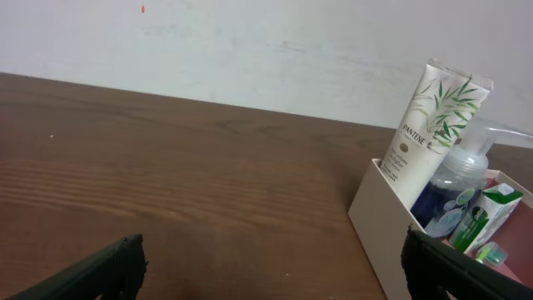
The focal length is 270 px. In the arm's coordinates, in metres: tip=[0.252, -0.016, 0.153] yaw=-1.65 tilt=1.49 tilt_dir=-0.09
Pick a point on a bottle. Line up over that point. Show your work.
Bottle: at (458, 182)
Spot straight below the gripper: below the image
Error right in the image ≈ 0.223 m
Error up in the image ≈ 0.169 m
Image right, in the arm's axes = (cos(yaw), sin(yaw)) = (cos(-1.65), sin(-1.65)) = (-0.079, -0.997)
Image up, in the arm's axes = (-sin(yaw), cos(yaw)) = (0.997, -0.079)
Move = error right × image right + error up × image up = 0.223 × (-0.079, -0.997) + 0.169 × (0.997, -0.079) = (0.151, -0.236) m
Target = tip + move = (0.252, -0.016) + (0.151, -0.236) = (0.403, -0.252) m
Distance to move = √(0.151² + (-0.236)²) = 0.280 m
Lined up before the move (within 0.02 m)? 0.280 ≥ 0.02, so no
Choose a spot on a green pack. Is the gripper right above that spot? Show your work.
Green pack: at (487, 215)
Spot straight below the gripper: below the image
Error right in the image ≈ 0.273 m
Error up in the image ≈ 0.160 m
Image right, in the arm's axes = (cos(yaw), sin(yaw)) = (cos(-1.65), sin(-1.65)) = (-0.079, -0.997)
Image up, in the arm's axes = (-sin(yaw), cos(yaw)) = (0.997, -0.079)
Move = error right × image right + error up × image up = 0.273 × (-0.079, -0.997) + 0.160 × (0.997, -0.079) = (0.138, -0.285) m
Target = tip + move = (0.252, -0.016) + (0.138, -0.285) = (0.390, -0.301) m
Distance to move = √(0.138² + (-0.285)²) = 0.317 m
Lined up (within 0.02 m)? 0.317 ≥ 0.02, so no
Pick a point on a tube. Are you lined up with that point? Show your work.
Tube: at (450, 92)
Spot straight below the gripper: below the image
Error right in the image ≈ 0.159 m
Error up in the image ≈ 0.168 m
Image right, in the arm's axes = (cos(yaw), sin(yaw)) = (cos(-1.65), sin(-1.65)) = (-0.079, -0.997)
Image up, in the arm's axes = (-sin(yaw), cos(yaw)) = (0.997, -0.079)
Move = error right × image right + error up × image up = 0.159 × (-0.079, -0.997) + 0.168 × (0.997, -0.079) = (0.155, -0.172) m
Target = tip + move = (0.252, -0.016) + (0.155, -0.172) = (0.407, -0.188) m
Distance to move = √(0.155² + (-0.172)²) = 0.232 m
Lined up (within 0.02 m)? 0.232 ≥ 0.02, so no
